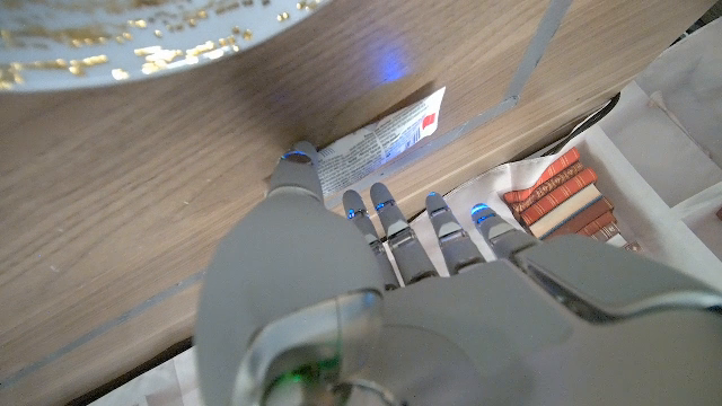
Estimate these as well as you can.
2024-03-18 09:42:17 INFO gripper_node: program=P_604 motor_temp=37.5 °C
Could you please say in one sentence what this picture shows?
A grey robotic hand is reaching towards a white printed packet on a wood-grain surface, with a picture of reddish books on shelves visible beyond the edge.
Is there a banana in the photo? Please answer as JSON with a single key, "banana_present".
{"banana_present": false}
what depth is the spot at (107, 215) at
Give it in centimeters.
12.7 centimeters
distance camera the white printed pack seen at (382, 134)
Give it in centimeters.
15.1 centimeters
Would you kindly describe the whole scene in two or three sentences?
A grey robotic hand with small blue lights on its fingers is held over a wood-grain surface, close to a white item covered in printed text with a red patch. Part of a pale round object with gold speckles shows at the upper left. Beyond the edge of the surface, white shelves with reddish-brown books can be seen, apparently printed on a covering.
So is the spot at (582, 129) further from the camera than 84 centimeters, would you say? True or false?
False
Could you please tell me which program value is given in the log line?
The program is P_604.
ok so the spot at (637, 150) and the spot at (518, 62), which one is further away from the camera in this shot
The spot at (637, 150)
